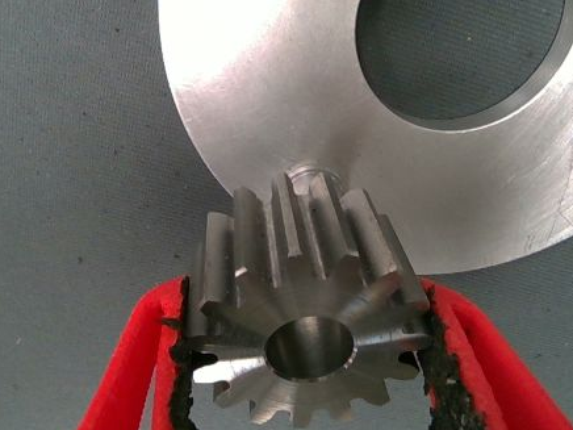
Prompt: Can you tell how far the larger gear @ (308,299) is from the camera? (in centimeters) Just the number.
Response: 8.0

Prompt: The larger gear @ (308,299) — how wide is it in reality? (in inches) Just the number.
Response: 1.5

